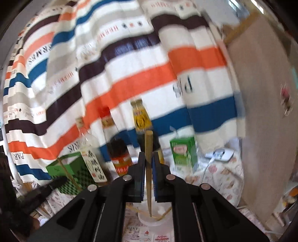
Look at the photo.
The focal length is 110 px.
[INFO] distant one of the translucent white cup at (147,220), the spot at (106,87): The spot at (106,87)
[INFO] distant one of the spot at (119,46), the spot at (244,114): The spot at (119,46)
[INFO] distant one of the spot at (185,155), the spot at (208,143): The spot at (185,155)
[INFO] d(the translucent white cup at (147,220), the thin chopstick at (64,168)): 11.6 in
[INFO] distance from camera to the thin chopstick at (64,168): 11.0 in
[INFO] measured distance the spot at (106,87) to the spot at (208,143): 13.2 in
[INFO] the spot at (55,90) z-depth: 11.7 in
